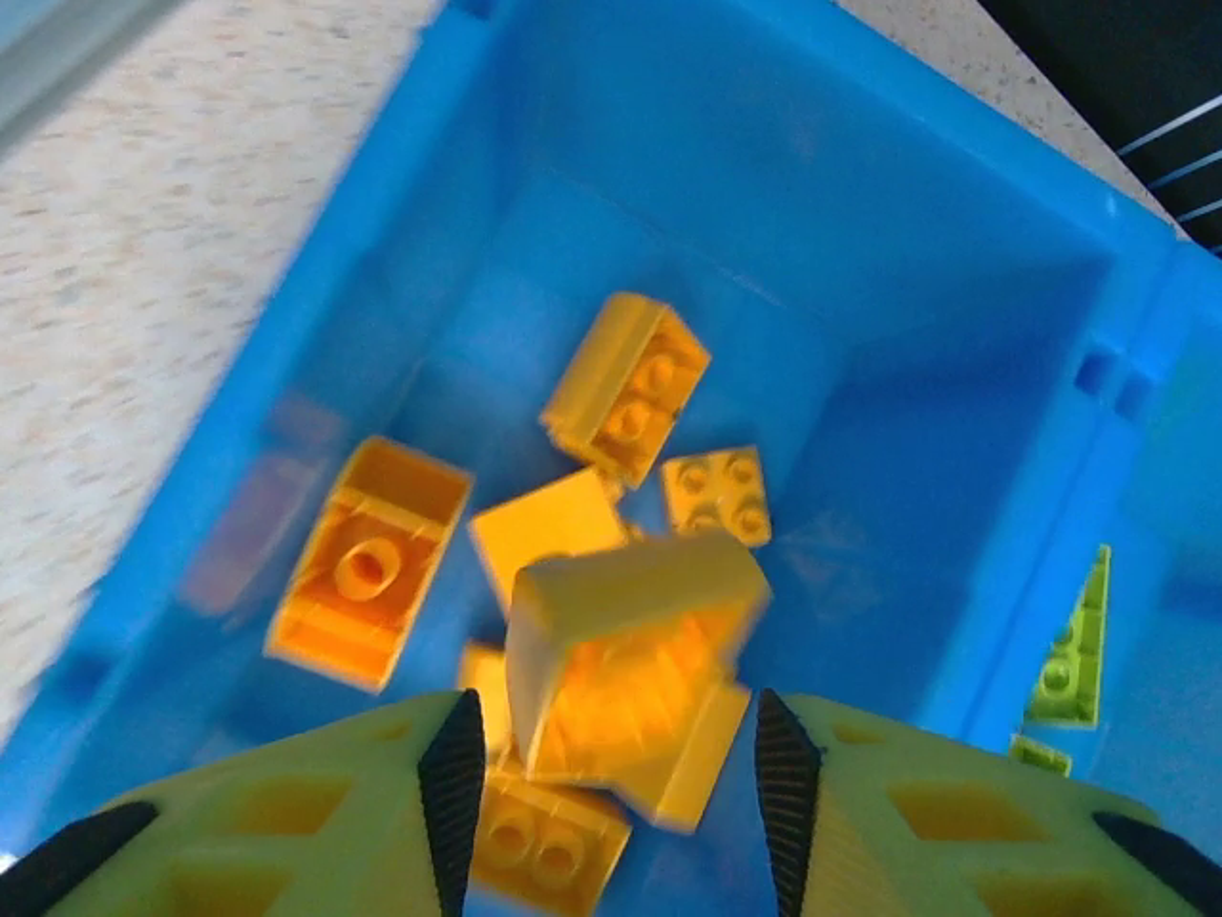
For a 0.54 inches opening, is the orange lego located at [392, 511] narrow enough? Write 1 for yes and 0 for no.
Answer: 0
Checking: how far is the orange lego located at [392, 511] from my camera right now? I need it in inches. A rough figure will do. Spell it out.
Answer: seven inches
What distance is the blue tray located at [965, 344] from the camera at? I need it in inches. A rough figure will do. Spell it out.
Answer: seven inches
